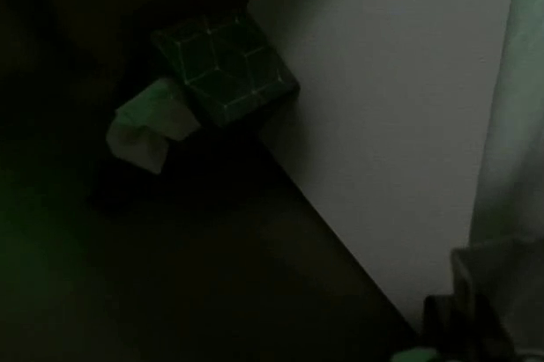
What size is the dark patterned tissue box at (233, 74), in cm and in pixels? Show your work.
Actual size ≈ 11.3 cm
Endpoints: (193, 18), (258, 110)
Size in pixels = √((258 - 193)² + (110 - 18)²) = 113 px
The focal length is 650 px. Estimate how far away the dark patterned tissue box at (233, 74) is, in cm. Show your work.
Depth = focal length · actual size / size in pixels = 650 · 11.3 / 113 = 65.0 cm
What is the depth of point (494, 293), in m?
0.169
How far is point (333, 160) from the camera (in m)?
0.748
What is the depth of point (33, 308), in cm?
59.8
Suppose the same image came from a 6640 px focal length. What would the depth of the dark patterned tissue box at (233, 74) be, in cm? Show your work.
Depth = focal length · actual size / size in pixels = 6640 · 11.3 / 113 = 664.0 cm
